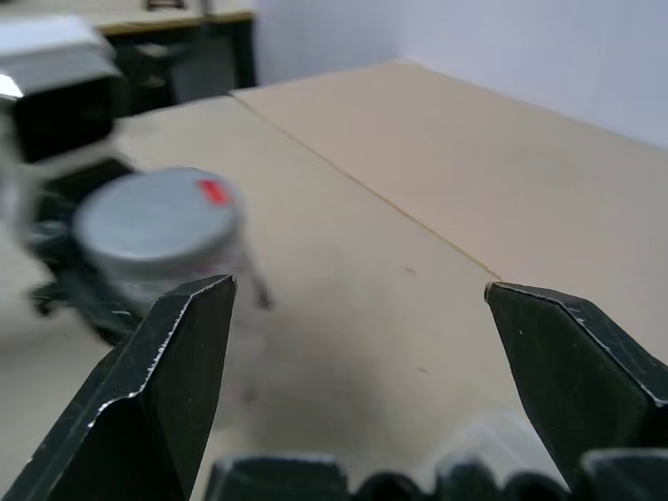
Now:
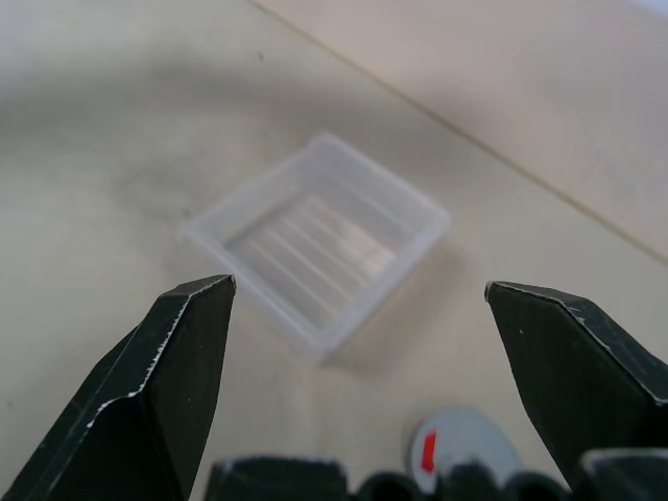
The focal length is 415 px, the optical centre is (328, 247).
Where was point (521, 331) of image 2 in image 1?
on the gripper
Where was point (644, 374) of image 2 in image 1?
on the gripper
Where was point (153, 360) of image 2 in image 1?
on the gripper
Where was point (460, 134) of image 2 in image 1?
hidden
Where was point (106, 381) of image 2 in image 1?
on the gripper
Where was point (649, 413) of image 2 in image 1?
on the gripper
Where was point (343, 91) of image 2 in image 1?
hidden
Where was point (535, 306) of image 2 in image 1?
on the gripper
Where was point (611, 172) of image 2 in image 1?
out of view
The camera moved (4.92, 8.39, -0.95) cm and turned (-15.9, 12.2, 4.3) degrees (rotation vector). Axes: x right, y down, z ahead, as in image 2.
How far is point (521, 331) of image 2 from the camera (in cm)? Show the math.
Same point in image 1: it moves with the camera, so can't triangulate
Depth ≈ 9.0 cm
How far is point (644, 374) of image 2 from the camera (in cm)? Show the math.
Same point in image 1: it moves with the camera, so can't triangulate
Depth ≈ 6.1 cm
